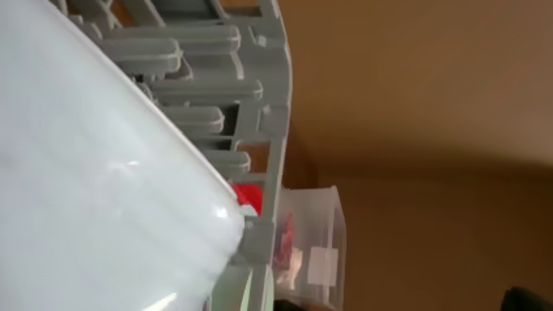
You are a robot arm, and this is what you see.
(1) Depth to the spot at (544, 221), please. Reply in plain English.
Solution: In camera coordinates, the spot at (544, 221) has a depth of 106.1 centimetres.
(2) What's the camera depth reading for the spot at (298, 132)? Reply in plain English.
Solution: From the viewpoint of this photo, the spot at (298, 132) is 89.0 centimetres away.
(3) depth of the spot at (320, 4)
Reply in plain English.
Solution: The estimated depth of the spot at (320, 4) from the camera is 49.9 centimetres.
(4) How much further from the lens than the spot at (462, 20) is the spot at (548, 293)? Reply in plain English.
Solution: The distance from the camera to the spot at (548, 293) minus the distance to the spot at (462, 20) comes out to 51.1 centimetres.
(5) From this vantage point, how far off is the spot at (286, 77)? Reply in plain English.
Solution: The distance between the camera and the spot at (286, 77) comes out to 34.1 centimetres.
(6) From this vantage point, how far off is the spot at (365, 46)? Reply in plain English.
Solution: The spot at (365, 46) appears at a camera distance of 57.6 centimetres.
